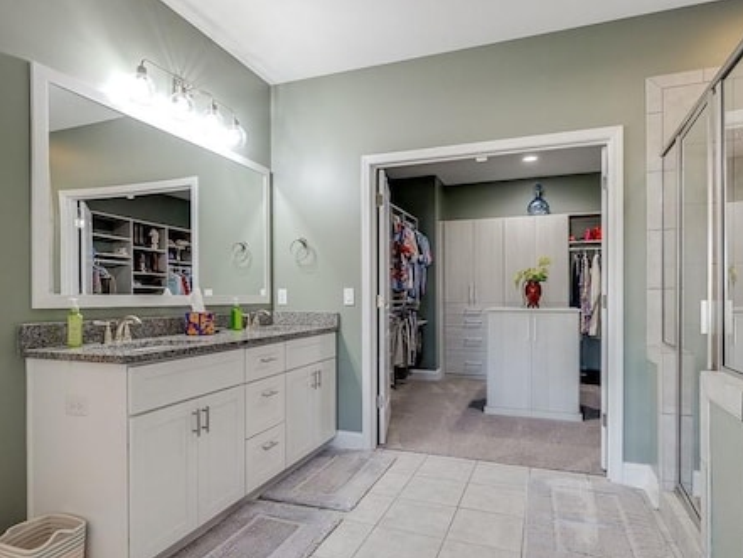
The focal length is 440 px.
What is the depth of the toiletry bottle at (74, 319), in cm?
186.3
